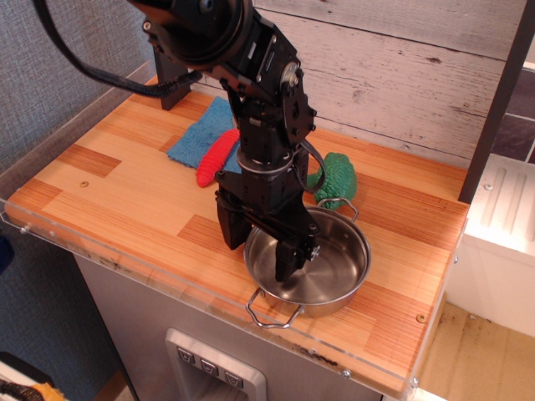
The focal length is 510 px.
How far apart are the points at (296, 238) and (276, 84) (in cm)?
12.6
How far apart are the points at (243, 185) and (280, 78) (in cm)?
10.4
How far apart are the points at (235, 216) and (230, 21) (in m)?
0.211
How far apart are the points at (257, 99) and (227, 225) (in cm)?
11.9
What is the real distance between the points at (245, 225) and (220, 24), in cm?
22.9
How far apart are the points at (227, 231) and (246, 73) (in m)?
0.176
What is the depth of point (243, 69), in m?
0.272
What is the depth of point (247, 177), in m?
0.370
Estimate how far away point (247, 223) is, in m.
0.438
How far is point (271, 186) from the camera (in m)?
0.360
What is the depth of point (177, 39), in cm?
23.9
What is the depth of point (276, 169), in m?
0.346
